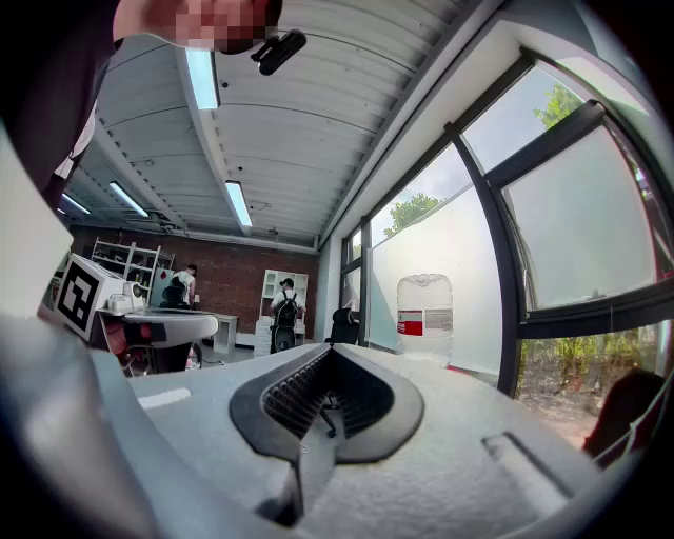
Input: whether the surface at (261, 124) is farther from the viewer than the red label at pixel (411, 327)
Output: yes
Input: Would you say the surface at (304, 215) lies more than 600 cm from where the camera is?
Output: no
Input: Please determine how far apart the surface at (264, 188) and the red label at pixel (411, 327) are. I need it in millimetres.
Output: Just about 2659 mm.
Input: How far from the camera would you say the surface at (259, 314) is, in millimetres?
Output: Depth: 3399 mm.
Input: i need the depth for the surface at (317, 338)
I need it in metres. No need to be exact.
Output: The camera is 3.19 m from the surface at (317, 338).
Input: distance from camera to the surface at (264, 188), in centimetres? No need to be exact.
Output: 228 cm or so.
